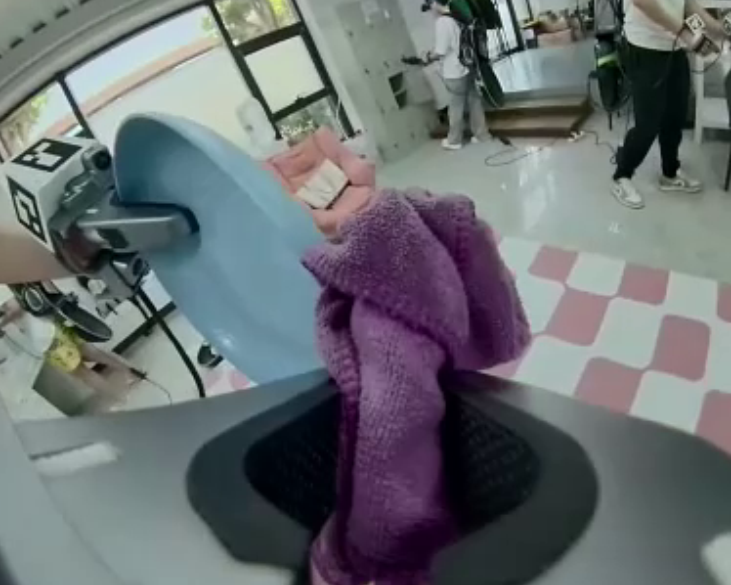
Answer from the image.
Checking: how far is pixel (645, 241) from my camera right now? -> ~1.12 metres
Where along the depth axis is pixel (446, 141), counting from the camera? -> ~2.92 metres
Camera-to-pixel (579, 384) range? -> ~0.30 metres
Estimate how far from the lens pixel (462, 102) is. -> ~2.51 metres
